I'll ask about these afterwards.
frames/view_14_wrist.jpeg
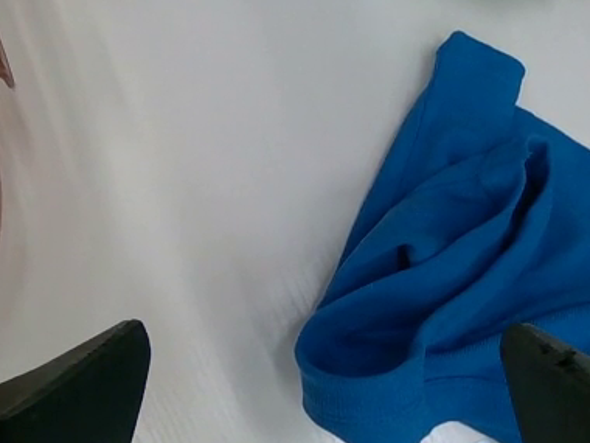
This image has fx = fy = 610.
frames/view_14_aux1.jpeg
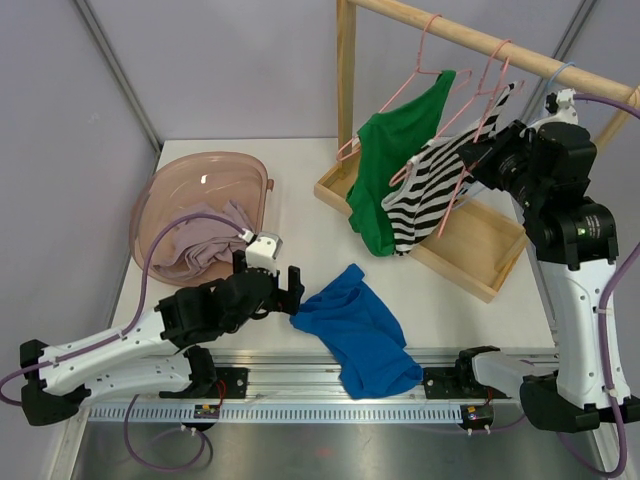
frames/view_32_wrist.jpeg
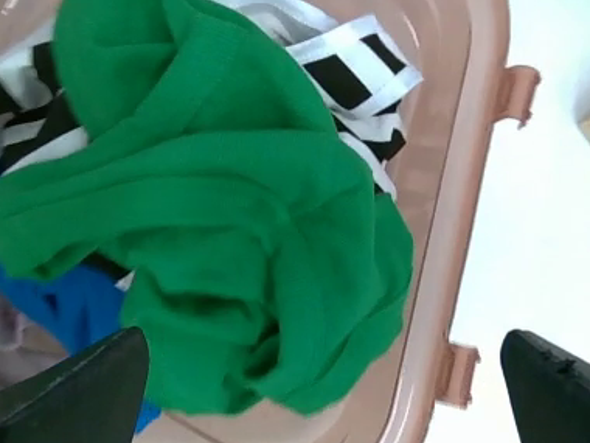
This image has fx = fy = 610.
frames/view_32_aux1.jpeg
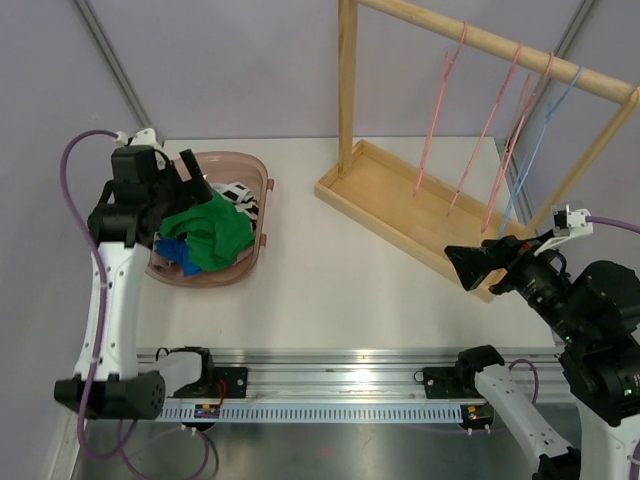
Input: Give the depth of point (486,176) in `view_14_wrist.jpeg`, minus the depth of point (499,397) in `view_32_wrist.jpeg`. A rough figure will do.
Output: -147 millimeters
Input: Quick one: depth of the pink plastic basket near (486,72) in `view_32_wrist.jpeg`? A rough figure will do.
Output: 385 millimeters
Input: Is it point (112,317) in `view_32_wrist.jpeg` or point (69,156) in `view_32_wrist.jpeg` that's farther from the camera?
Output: point (112,317) in `view_32_wrist.jpeg`
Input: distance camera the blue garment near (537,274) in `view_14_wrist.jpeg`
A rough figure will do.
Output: 320 millimeters
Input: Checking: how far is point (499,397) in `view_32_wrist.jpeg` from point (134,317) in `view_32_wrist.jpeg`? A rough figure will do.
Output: 306 millimeters
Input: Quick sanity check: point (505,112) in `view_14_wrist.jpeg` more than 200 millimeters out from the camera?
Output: yes
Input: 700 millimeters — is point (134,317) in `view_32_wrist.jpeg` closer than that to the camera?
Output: yes
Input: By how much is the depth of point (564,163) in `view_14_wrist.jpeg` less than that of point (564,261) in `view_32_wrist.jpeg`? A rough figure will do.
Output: 133 millimeters
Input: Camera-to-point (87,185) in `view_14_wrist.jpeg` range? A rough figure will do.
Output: 338 millimeters
